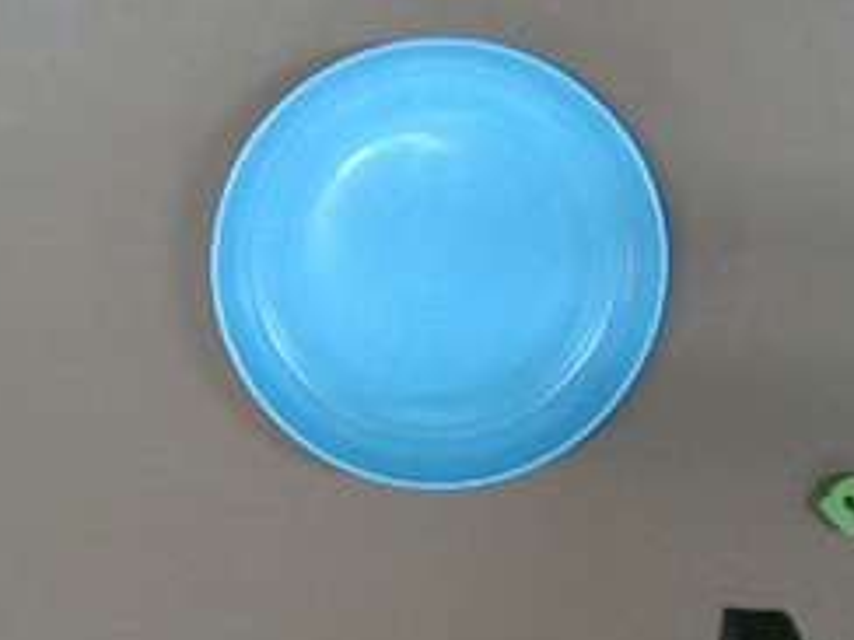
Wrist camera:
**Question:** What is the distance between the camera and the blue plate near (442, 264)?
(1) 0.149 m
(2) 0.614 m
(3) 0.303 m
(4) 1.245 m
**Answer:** (2) 0.614 m

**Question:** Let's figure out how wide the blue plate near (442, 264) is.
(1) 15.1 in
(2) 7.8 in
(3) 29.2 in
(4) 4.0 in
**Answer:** (2) 7.8 in

